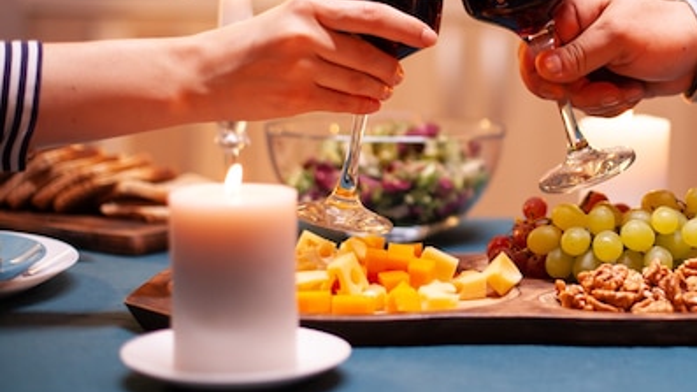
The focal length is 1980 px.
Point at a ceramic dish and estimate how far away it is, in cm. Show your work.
Location: (165, 370)
Edge pixels: (123, 362), (350, 354)
Size in the image = sqrt((350 - 123)^2 + (362 - 354)^2) = 227 px
Physical size: about 13.9 cm
Depth = focal length * physical size / size in the image = 1980 * 13.9 / 227 = 121.2 cm
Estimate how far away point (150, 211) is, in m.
1.686
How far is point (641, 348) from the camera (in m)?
1.304
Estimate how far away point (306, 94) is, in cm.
143.9
